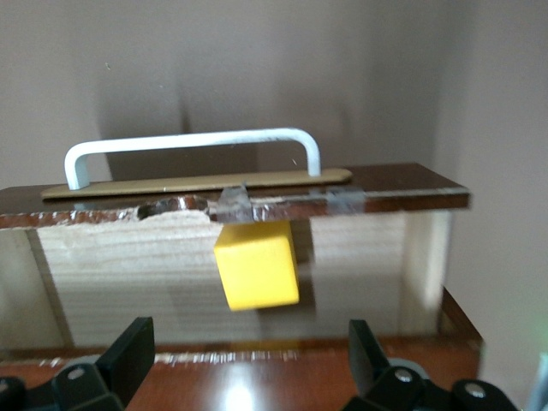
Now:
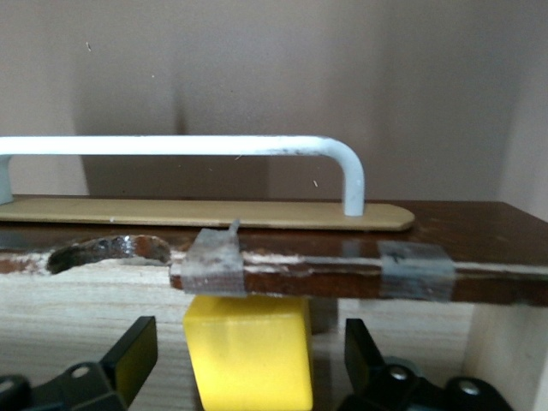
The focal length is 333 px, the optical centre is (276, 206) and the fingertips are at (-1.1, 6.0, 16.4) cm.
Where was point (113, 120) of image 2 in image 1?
[131, 123]
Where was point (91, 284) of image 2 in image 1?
[139, 243]
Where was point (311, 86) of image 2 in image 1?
[284, 87]
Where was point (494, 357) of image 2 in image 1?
[414, 264]
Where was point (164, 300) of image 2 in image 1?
[192, 249]
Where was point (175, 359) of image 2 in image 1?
[202, 292]
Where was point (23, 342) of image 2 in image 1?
[91, 290]
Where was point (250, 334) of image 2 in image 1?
[256, 251]
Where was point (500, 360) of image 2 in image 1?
[415, 262]
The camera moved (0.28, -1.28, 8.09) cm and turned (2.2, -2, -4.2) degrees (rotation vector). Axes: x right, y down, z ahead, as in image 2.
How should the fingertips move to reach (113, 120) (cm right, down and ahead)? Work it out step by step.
Match in image 1: (131, 123)
Lens distortion: small
Without the rotation = (131, 123) rotated by (-2.2, 2, 4.2) degrees = (152, 128)
Shift in x = 152 − 113 = 39 px
Pixels from centre = 152 − 276 = -124 px
Depth = (focal length × move right − pixels from centre × move ahead) ÷ shift = (333 × 0.28 − (-124) × 8.09) ÷ 39 = (93.24 − (-1003.16)) ÷ 39 = 1096.4 ÷ 39 = 28.1 cm
Right of the camera ≈ -13.9 cm
Down from the camera ≈ -7.4 cm
From the fingertips = (right, down, depth) − fingertips = (-13.9, -7.4, 28.1) − (-1.1, 6.0, 16.4) = (-12.8, -13.4, 11.7) cm
Between the fingers? no
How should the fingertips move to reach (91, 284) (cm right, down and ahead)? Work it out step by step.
Match in image 1: (139, 243)
Lens distortion: small
Without the rotation = (139, 243) rotated by (-2.2, 2, 4.2) degrees = (149, 246)
Shift in x = 149 − 91 = 58 px
Pixels from centre = 149 − 276 = -127 px
Depth = (focal length × move right − pixels from centre × move ahead) ÷ shift = (333 × 0.28 − (-127) × 8.09) ÷ 58 = (93.24 − (-1027.43)) ÷ 58 = 1120.67 ÷ 58 = 19.3 cm
Right of the camera ≈ -10.9 cm
Down from the camera ≈ 4.6 cm
From the fingertips = (right, down, depth) − fingertips = (-10.9, 4.6, 19.3) − (-1.1, 6.0, 16.4) = (-9.8, -1.4, 2.9) cm
Between the fingers? no
